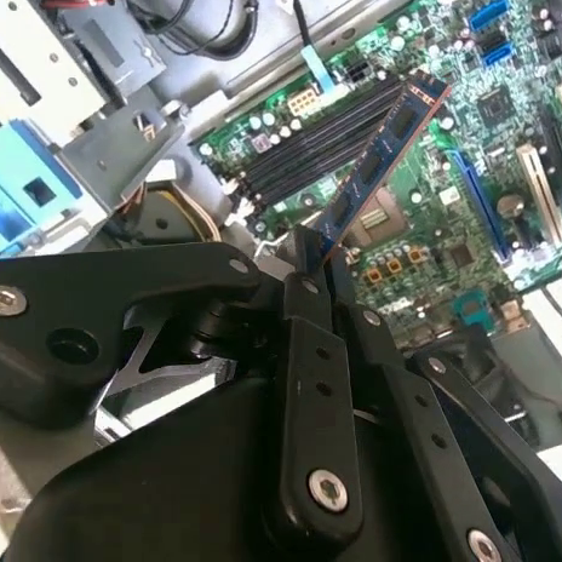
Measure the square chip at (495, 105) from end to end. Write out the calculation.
Physical size ≈ 2.2 cm
Edges: (489, 92), (503, 121)
Size in pixels = √((503 − 489)² + (121 − 92)²) = 32 px
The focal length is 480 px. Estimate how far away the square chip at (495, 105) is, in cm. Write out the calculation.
Depth = focal length × physical size / size in pixels = 480 × 2.2 / 32 = 33.0 cm
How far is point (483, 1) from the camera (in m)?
0.295
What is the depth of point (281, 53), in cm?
32.6
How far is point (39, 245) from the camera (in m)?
0.224
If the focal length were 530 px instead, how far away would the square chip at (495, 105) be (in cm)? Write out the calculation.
Depth = focal length × physical size / size in pixels = 530 × 2.2 / 32 = 36.4 cm
